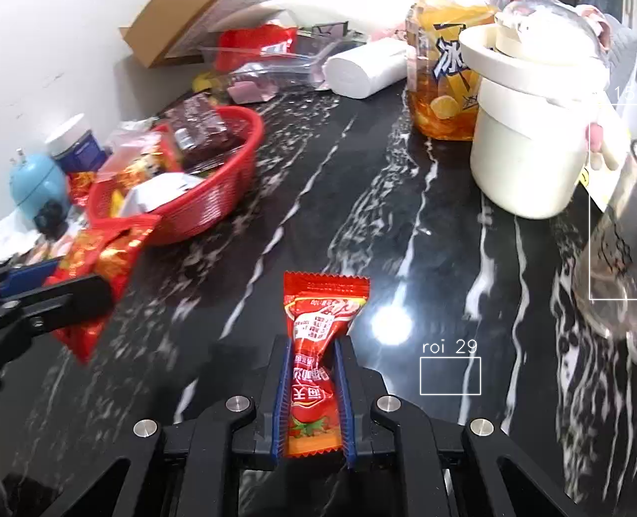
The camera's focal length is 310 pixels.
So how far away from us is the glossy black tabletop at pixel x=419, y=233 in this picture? 0.212m.
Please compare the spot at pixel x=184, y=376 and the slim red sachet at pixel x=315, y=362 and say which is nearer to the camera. The slim red sachet at pixel x=315, y=362.
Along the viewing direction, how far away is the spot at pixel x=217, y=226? 0.249m.
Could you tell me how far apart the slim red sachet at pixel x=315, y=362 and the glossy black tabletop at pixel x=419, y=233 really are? 0.139m.
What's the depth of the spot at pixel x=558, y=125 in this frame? 0.128m.
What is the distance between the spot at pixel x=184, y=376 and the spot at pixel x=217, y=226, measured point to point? 0.129m.
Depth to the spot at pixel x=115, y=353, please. 0.185m.
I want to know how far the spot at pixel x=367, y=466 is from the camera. 0.064m.
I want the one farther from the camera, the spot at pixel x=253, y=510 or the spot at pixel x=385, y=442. The spot at pixel x=253, y=510.
